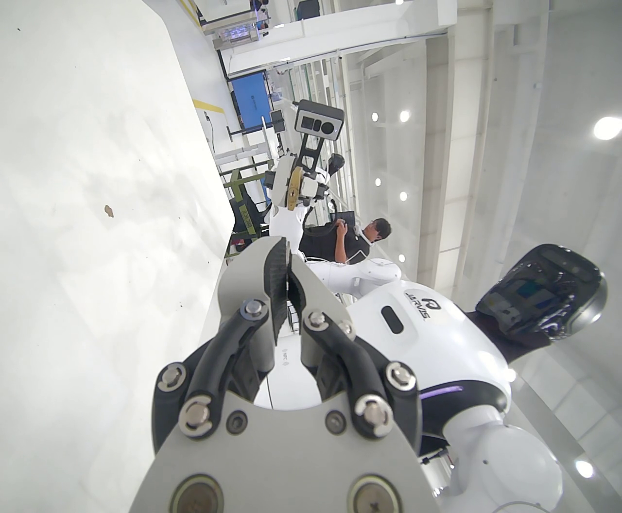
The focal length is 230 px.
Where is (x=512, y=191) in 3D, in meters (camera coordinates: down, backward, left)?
(-0.880, -2.841, -2.834)

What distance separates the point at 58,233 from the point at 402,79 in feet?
17.396

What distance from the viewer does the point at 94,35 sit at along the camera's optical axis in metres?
0.278

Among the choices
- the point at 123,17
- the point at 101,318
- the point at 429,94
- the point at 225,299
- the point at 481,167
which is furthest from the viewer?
the point at 429,94

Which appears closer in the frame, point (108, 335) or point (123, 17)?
point (108, 335)

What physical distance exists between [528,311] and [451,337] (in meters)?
0.185

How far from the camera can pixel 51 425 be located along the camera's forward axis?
145mm

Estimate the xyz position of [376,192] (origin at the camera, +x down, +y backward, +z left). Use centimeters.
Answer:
(-160.9, -553.7, -198.4)

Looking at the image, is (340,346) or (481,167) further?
(481,167)

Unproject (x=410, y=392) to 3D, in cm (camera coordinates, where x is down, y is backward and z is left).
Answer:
(4.1, -6.9, -3.5)

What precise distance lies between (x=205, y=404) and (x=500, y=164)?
4.182 m

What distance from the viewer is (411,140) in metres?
4.106

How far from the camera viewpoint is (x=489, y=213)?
326.5 centimetres

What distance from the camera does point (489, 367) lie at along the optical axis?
366 mm

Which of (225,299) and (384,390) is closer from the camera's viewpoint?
(384,390)

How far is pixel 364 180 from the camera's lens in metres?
5.736

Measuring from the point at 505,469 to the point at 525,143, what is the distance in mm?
3740

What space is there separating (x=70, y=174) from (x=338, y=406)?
306 millimetres

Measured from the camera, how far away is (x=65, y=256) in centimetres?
19.3

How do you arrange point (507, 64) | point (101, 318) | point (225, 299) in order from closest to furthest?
point (225, 299), point (101, 318), point (507, 64)

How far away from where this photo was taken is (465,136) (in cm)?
312.4

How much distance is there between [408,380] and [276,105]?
20.808 feet

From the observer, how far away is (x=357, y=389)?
6.5 cm
